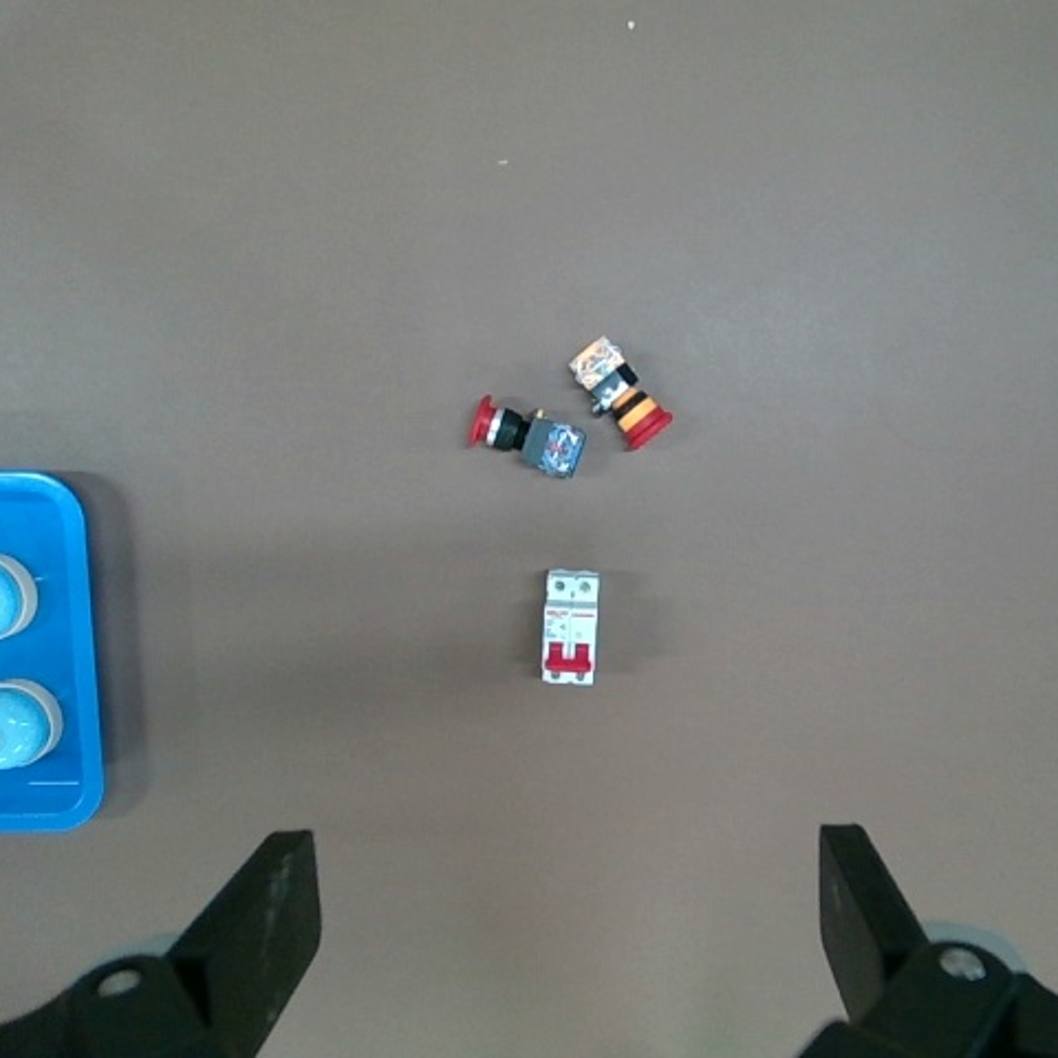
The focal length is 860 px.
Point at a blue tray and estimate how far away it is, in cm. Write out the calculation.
Location: (25, 516)
Endpoints: (8, 472), (8, 829)
Span in pixels = 829 − 472 = 357 px
Physical span ≈ 26.3 cm
Distance from the camera = focal length × physical span / span in pixels = 860 × 26.3 / 357 = 63.4 cm
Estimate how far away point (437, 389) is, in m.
0.614
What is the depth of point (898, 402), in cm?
62.5
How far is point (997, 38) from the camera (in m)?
0.592
